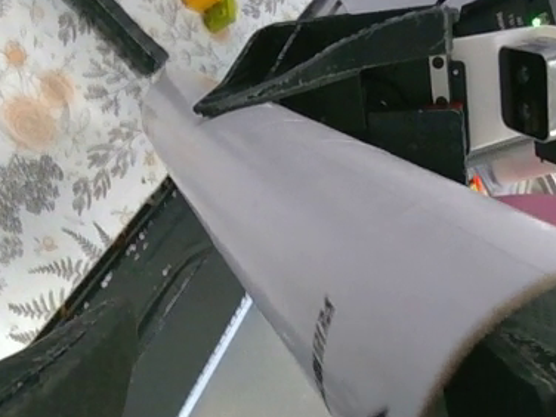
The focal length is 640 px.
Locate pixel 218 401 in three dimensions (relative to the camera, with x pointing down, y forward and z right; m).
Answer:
(0.168, 0.547, -0.052)

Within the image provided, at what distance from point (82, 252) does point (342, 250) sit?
0.395 meters

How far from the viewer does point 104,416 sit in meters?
0.123

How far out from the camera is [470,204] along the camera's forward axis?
12.7 centimetres

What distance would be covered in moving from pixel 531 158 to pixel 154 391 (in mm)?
775

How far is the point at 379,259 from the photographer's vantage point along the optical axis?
0.121 m

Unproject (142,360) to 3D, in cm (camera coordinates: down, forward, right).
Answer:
(12.0, 50.2, -10.7)

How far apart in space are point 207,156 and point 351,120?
11.9cm

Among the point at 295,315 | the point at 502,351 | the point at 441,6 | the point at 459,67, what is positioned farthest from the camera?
the point at 459,67

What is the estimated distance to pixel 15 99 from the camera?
0.481m

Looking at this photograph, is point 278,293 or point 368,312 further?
point 278,293

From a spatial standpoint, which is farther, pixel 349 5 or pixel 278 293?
pixel 349 5

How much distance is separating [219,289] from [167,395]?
11.1 centimetres

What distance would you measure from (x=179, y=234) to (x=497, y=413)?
0.477m

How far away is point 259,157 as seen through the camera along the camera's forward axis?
208mm

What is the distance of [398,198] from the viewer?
13.8 cm

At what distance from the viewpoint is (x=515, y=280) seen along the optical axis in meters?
0.097

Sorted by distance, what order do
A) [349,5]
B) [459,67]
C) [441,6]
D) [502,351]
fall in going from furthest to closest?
1. [349,5]
2. [459,67]
3. [441,6]
4. [502,351]

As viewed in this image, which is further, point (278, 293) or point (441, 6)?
point (441, 6)

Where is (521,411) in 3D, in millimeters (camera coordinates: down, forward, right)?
(31, 93, 37)

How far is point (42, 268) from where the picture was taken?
1.516 feet

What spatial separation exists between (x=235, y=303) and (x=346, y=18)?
340mm

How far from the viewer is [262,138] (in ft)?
0.737
